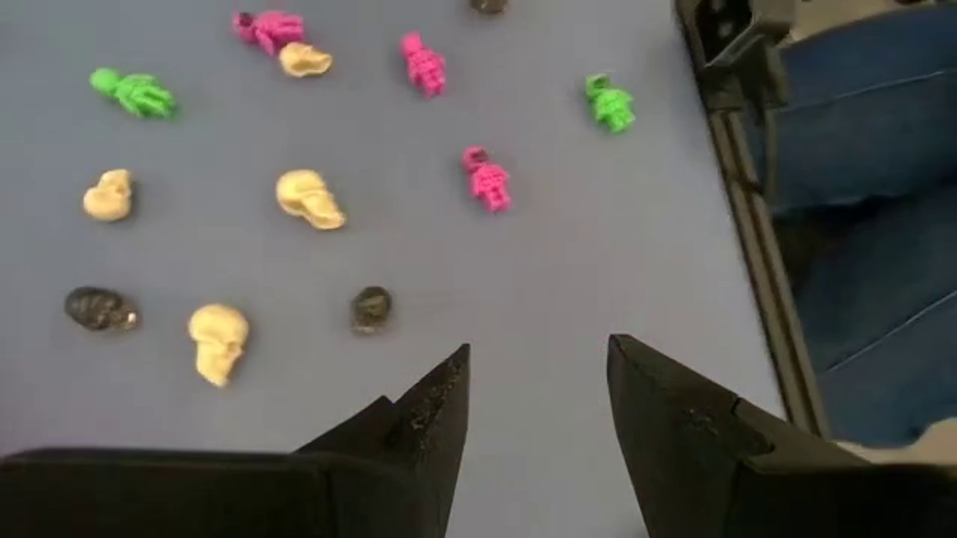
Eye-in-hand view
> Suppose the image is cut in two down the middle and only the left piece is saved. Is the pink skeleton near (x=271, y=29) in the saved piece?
yes
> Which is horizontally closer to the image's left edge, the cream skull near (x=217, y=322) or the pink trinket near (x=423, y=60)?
the cream skull
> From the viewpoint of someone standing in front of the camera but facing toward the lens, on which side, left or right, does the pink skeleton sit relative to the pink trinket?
right
